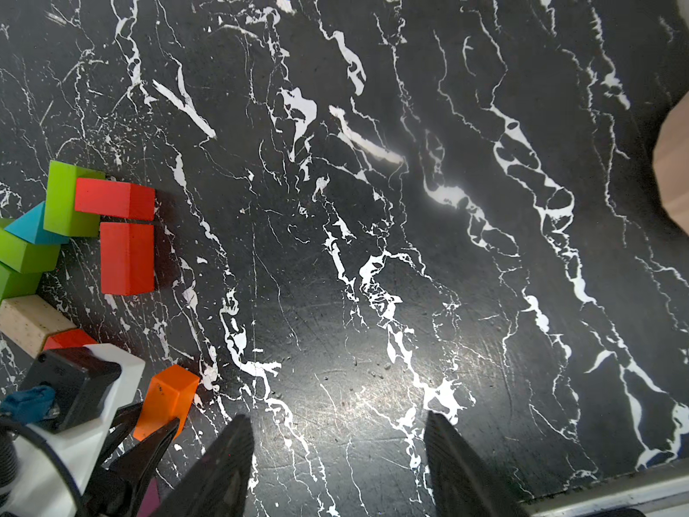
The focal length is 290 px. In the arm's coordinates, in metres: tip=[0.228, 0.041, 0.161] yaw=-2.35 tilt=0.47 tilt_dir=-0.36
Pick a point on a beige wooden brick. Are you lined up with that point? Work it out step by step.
Beige wooden brick: at (28, 320)
Going straight down, the gripper lands at: (380, 320)
Gap right in the picture ≈ -0.333 m
Gap up in the picture ≈ -0.011 m
Picture right, in the arm's axes = (cos(yaw), sin(yaw)) = (cos(-2.35), sin(-2.35)) = (-0.703, -0.711)
Picture up, in the arm's axes = (-sin(yaw), cos(yaw)) = (0.711, -0.703)
Move = gap right * picture right + gap up * picture up = -0.333 * (-0.703, -0.711) + (-0.011) * (0.711, -0.703) = (0.226, 0.244) m
Target = tip + move = (0.228, 0.041) + (0.226, 0.244) = (0.454, 0.285) m
Length of the move = sqrt(0.226^2 + 0.244^2) = 0.333 m
Lined up (within 0.02 m)? 0.333 >= 0.02, so no
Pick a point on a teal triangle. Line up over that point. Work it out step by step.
Teal triangle: at (28, 228)
Going straight down, the gripper lands at: (380, 320)
Gap right in the picture ≈ -0.323 m
Gap up in the picture ≈ 0.071 m
Picture right, in the arm's axes = (cos(yaw), sin(yaw)) = (cos(-2.35), sin(-2.35)) = (-0.703, -0.711)
Picture up, in the arm's axes = (-sin(yaw), cos(yaw)) = (0.711, -0.703)
Move = gap right * picture right + gap up * picture up = -0.323 * (-0.703, -0.711) + 0.071 * (0.711, -0.703) = (0.278, 0.180) m
Target = tip + move = (0.228, 0.041) + (0.278, 0.180) = (0.506, 0.221) m
Length of the move = sqrt(0.278^2 + 0.180^2) = 0.331 m
Lined up already (within 0.02 m)? 0.331 >= 0.02, so no
